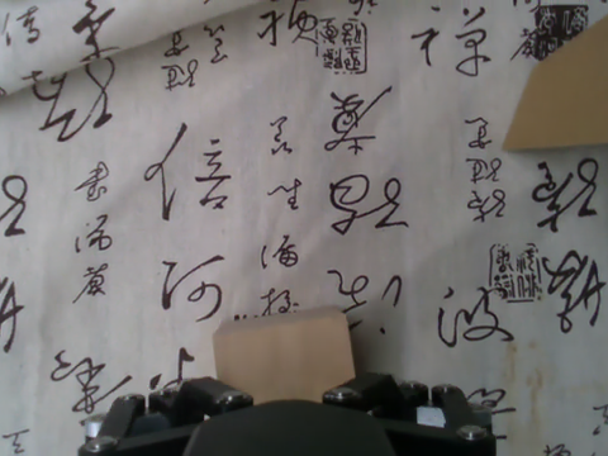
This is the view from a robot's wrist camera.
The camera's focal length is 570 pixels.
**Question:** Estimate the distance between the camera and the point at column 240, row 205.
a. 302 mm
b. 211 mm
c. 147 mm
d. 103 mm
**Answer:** a

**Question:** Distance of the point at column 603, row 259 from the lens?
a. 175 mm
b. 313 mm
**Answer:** b

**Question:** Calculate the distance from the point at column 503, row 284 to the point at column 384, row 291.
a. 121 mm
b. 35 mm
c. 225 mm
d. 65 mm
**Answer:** d

